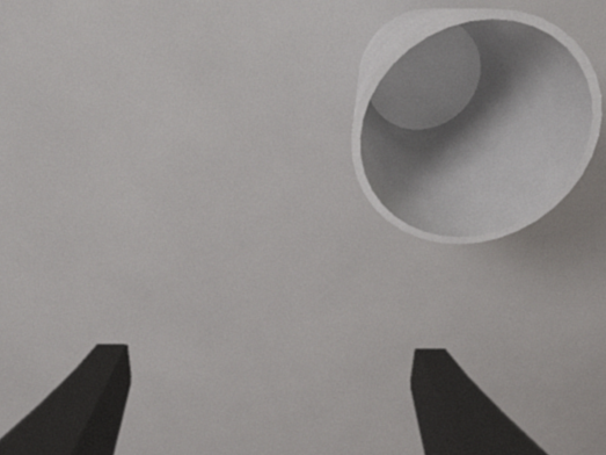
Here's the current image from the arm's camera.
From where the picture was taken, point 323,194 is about 31.7 cm away.
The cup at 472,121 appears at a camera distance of 28.3 cm.
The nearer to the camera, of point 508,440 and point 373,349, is point 508,440.
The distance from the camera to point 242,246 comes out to 33.1 cm.
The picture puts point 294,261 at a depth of 33.6 cm.
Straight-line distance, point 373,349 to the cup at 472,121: 15.5 cm.
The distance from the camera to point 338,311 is 35.4 cm.
